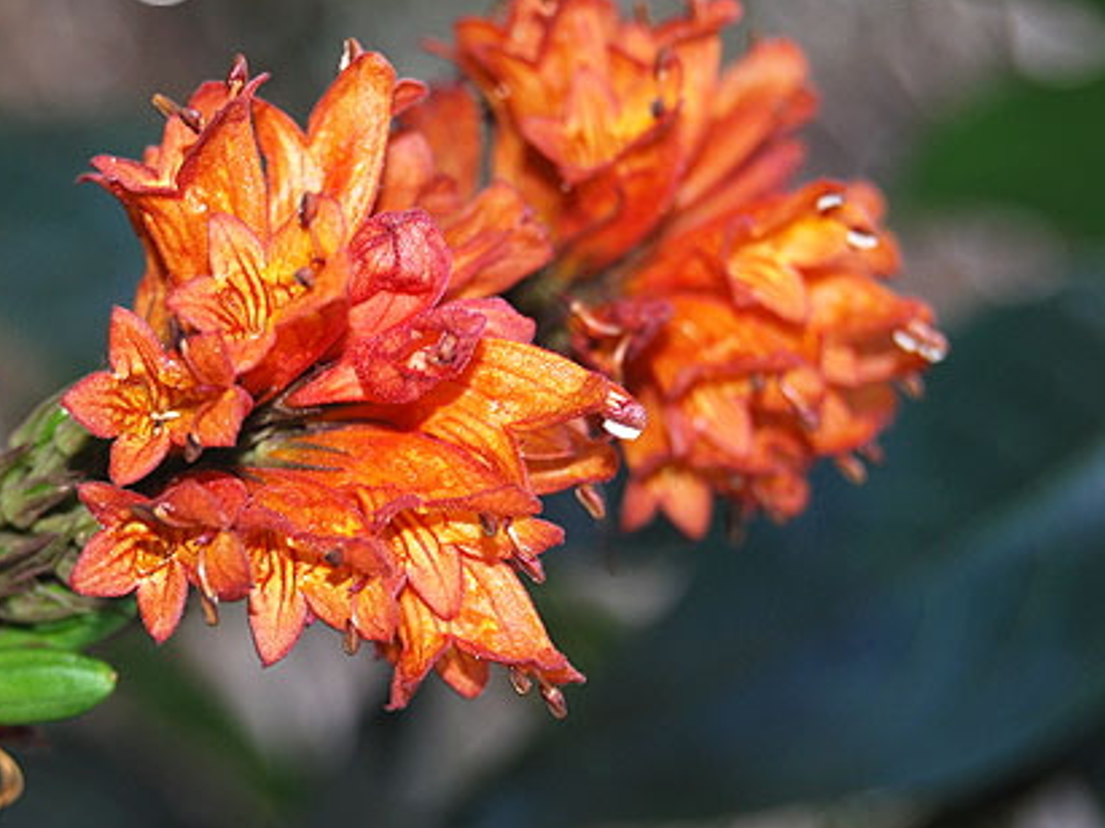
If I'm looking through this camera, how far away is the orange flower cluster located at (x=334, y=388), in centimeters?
19.0 centimeters.
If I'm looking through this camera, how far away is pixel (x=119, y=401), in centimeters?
18.7 centimeters.
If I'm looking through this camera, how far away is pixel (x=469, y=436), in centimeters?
19.3 centimeters.
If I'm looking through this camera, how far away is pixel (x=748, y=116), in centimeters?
23.0 centimeters.
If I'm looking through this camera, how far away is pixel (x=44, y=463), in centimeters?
19.5 centimeters.
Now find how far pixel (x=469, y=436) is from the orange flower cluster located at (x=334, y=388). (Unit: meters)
0.013 meters.
